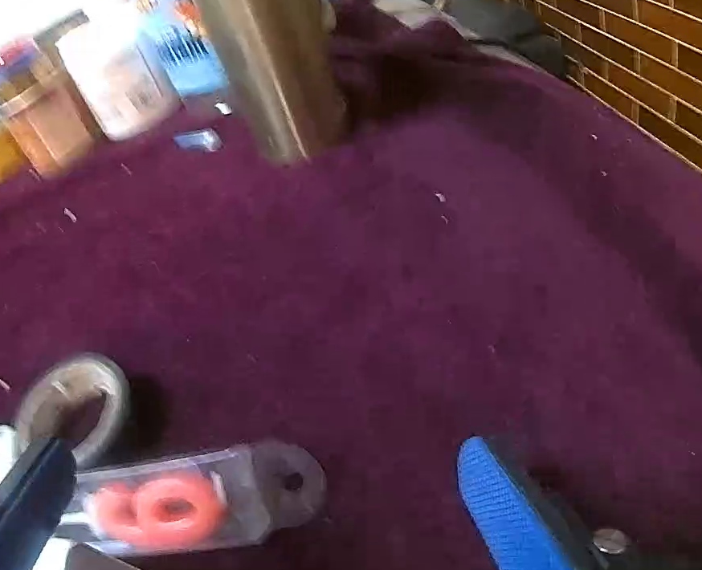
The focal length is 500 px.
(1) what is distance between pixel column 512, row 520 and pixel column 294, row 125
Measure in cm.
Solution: I'd say 24.1 cm.
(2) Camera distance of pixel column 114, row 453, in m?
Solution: The depth is 0.157 m.
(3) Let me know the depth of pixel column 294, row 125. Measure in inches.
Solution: It's roughly 10.8 in from the lens.
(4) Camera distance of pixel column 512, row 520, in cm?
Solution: About 8.7 cm from the camera.
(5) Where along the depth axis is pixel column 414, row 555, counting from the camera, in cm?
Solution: 12.3 cm, roughly.
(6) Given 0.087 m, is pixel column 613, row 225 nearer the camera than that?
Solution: no
